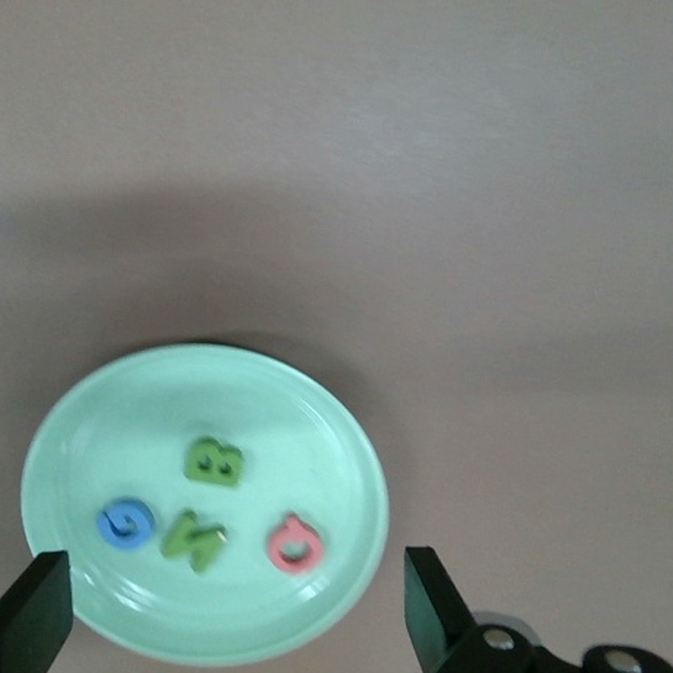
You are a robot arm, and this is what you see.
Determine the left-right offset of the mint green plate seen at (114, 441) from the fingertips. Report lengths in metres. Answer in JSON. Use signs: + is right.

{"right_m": -0.078}

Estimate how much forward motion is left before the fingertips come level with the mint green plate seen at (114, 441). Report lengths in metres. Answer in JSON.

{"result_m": 0.154}

